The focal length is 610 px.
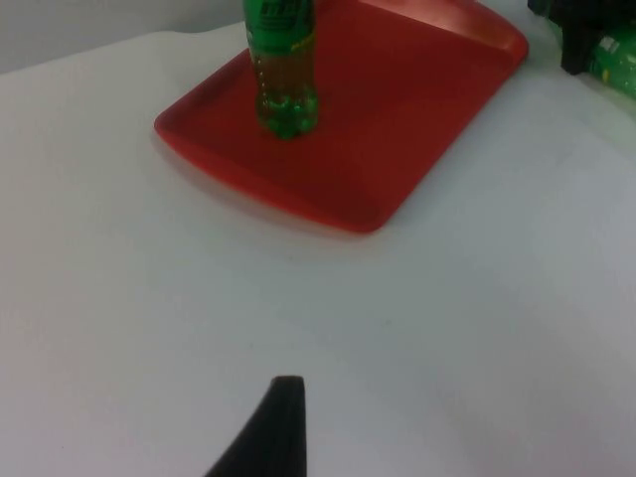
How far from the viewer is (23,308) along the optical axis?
47.4cm

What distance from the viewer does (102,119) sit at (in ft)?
2.039

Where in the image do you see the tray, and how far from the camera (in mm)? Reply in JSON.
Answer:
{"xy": [417, 149], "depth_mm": 583}

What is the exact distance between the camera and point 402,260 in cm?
50.1

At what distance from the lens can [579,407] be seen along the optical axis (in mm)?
419

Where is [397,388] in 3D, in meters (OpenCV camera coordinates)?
(0.053, 0.097, 0.429)

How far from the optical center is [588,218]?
53.1cm

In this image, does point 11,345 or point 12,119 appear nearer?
point 11,345

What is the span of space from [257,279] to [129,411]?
0.450 ft

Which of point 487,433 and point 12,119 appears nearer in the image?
point 487,433

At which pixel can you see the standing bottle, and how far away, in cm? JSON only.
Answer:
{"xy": [285, 70], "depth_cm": 53.7}

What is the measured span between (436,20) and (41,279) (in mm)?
514

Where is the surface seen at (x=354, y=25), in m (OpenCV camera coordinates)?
(0.038, -0.266, 0.726)

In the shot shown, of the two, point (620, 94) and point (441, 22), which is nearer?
point (620, 94)

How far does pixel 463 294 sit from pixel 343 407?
0.445 ft

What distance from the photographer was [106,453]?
40.0 centimetres

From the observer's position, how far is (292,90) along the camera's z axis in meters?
0.558

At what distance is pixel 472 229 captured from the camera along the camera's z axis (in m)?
0.523

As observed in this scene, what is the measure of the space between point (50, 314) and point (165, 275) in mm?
89
